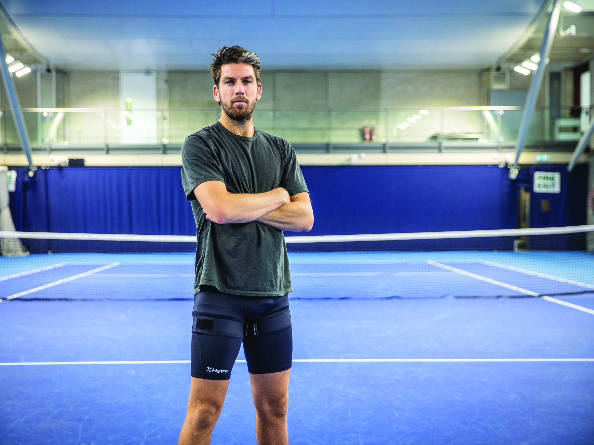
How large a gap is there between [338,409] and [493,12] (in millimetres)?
13214

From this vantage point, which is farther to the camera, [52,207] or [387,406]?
[52,207]

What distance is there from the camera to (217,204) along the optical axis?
1567 mm

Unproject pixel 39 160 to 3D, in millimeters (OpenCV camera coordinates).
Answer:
(-7852, -1890, 14222)

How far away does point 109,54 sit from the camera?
15645mm

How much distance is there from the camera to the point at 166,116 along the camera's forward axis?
46.7 feet

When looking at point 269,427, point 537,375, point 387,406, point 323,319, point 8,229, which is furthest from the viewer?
point 8,229

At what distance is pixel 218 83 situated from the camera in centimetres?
172

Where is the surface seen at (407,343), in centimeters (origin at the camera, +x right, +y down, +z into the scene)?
(110, 121, 471)

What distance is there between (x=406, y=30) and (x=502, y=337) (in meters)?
11.6

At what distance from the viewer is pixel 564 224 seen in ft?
47.7

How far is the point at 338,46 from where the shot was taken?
1524 cm

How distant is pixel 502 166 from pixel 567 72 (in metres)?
5.84

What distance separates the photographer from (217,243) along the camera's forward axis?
65.3 inches

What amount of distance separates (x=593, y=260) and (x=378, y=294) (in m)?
7.88

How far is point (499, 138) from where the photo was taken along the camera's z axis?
14.4m

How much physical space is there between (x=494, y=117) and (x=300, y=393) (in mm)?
13331

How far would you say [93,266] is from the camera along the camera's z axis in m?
10.9

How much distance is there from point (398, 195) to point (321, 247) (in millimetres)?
2806

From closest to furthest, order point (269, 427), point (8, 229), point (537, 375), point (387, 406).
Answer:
1. point (269, 427)
2. point (387, 406)
3. point (537, 375)
4. point (8, 229)

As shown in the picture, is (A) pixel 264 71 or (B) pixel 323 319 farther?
(A) pixel 264 71

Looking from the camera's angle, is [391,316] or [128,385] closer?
[128,385]

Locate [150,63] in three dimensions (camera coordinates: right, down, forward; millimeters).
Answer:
(-5121, -5574, 16371)
